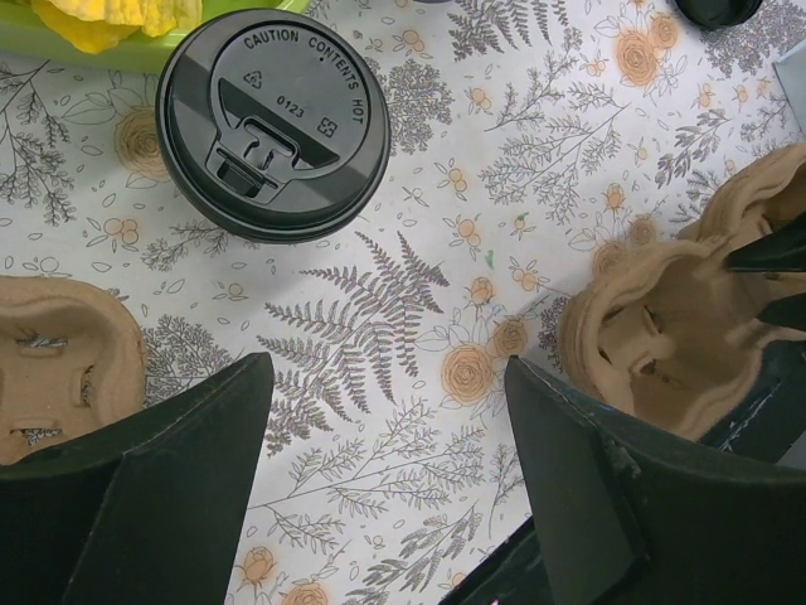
> What is the forward (approach-axis) distance from the jaw tips to the brown pulp cup carrier at (71, 343)?
1) 6.4 cm
2) 11.1 cm
1) 6.4 cm
> how far do I still have to push forward to be even with the black lid at (272, 116)
1) 8.8 cm
2) 2.9 cm
3) 5.0 cm
1) 8.8 cm
> Does the green bowl at (23, 34) lie closer than 40 cm to the tips of the claw?
1) Yes
2) No
1) Yes
> Do we move right or left to line up with the brown pulp cup carrier at (71, 343)?
1) right
2) left
2) left
